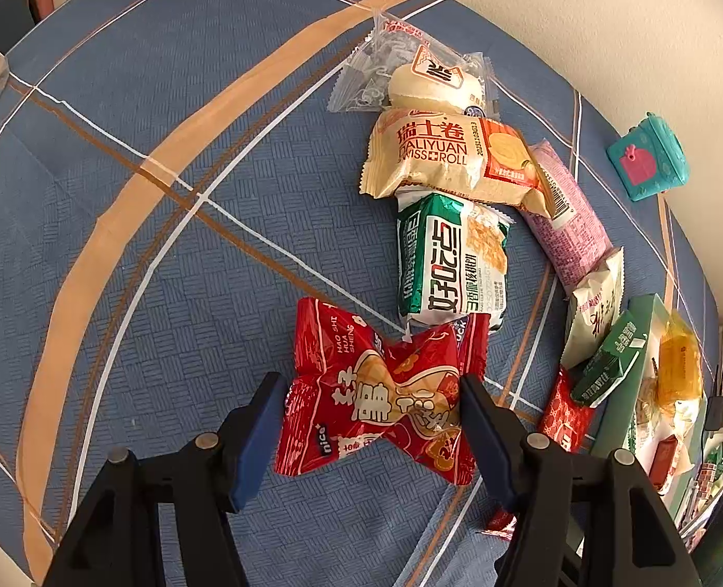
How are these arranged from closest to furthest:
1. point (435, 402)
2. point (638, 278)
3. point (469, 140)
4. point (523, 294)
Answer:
point (435, 402), point (469, 140), point (523, 294), point (638, 278)

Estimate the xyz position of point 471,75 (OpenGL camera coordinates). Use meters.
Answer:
(0.065, 0.131, -0.150)

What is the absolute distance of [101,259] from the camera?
0.116 meters

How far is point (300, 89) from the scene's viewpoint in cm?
16.2

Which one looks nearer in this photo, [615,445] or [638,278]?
[615,445]

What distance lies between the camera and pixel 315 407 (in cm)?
11.0

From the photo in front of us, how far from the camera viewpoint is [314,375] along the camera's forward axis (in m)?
0.113

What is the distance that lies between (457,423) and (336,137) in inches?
6.05

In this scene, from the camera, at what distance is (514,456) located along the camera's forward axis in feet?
0.221

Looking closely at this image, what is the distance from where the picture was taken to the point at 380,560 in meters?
0.125

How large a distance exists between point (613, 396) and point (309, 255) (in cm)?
24.0

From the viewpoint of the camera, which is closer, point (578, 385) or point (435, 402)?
point (435, 402)

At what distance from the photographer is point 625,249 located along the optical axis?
221 mm

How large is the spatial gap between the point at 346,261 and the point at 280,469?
0.096 meters

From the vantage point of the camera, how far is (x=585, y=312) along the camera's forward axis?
154 millimetres

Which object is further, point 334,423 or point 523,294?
point 523,294

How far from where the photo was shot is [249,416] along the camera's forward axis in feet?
0.274

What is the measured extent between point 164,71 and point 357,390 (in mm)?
223

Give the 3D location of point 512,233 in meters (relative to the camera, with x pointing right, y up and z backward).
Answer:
(0.095, 0.038, -0.183)

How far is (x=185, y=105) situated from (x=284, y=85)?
61 mm

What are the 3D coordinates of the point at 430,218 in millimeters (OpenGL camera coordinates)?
(31, 34, -138)

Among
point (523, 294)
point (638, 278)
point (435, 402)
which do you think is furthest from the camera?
point (638, 278)

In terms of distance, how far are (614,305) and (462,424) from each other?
169 mm
